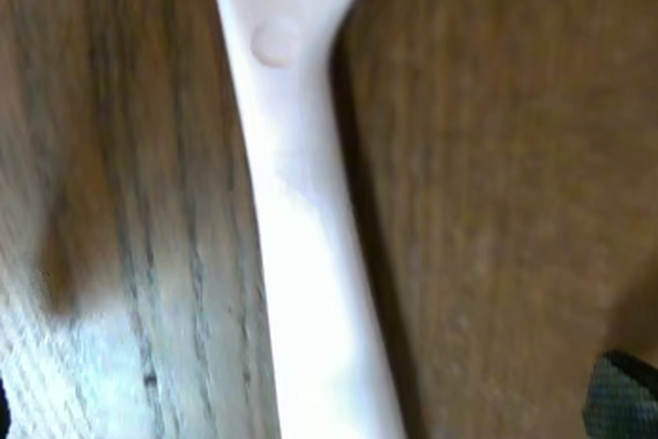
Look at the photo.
Query: What's the left-right and up-down distance between where the gripper is pointing and the white plastic utensil at (309, 207)? Reply in plain English.
Result: 0.2 centimeters right and 2.8 centimeters up in the gripper frame.
Query: Tell me how much farther the gripper must advance to line up with the white plastic utensil at (309, 207). Reply in plain English.
Result: 0.8 centimeters ahead.
